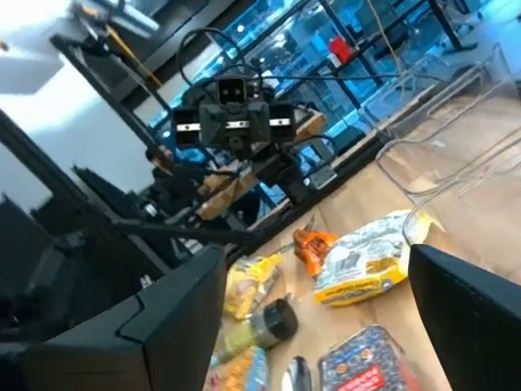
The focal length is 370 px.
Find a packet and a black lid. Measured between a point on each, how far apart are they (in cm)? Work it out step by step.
Packet: pixel (367, 258), depth ≈ 39.4 cm
Black lid: pixel (278, 314), depth ≈ 44.1 cm
Difference in the image plane ≈ 12.1 cm
Depth difference = 44.1 - 39.4 = 4.7 cm
Straight-line distance = √(difference in the image plane² + depth difference²) = √(12.1² + 4.7²) = 13.0 cm
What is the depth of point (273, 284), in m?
0.60
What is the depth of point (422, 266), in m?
0.11
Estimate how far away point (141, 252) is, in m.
0.78
